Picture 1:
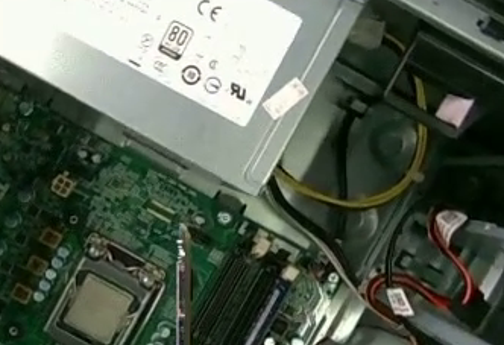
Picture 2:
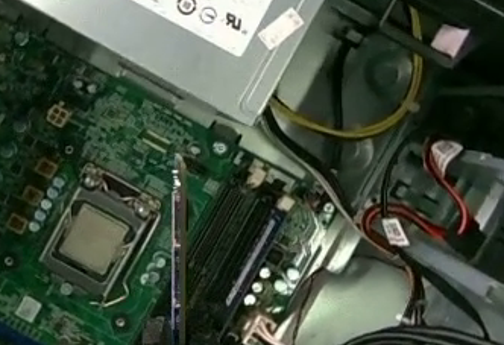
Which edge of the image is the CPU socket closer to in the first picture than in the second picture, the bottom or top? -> Bottom
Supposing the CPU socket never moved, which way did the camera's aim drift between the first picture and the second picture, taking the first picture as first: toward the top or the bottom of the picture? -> The bottom
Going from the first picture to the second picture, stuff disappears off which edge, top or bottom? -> Top
